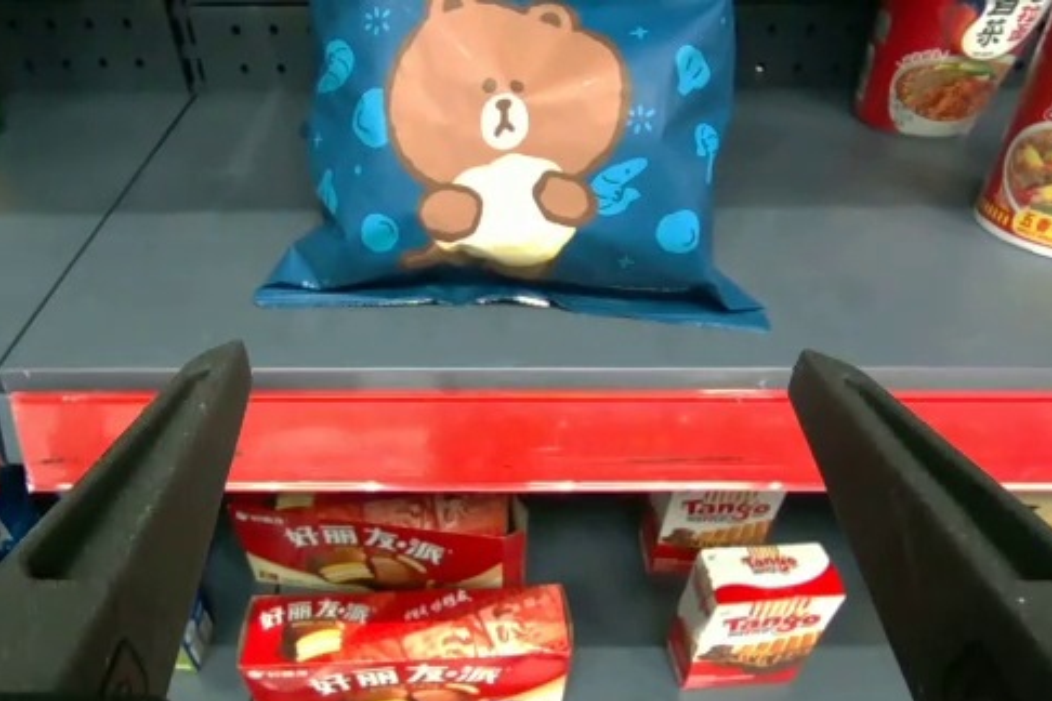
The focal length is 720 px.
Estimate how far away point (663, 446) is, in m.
0.28
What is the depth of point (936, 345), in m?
0.28
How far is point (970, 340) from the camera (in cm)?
28.4
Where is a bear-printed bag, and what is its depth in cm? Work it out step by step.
Pixel: (518, 120)
Edges: (309, 143), (713, 163)
Apparent span = sqrt((713 - 309)^2 + (163 - 143)^2) = 404 px
Real span: about 16.0 cm
Distance from the camera = focal length * real span / apparent span = 720 * 16.0 / 404 = 28.5 cm
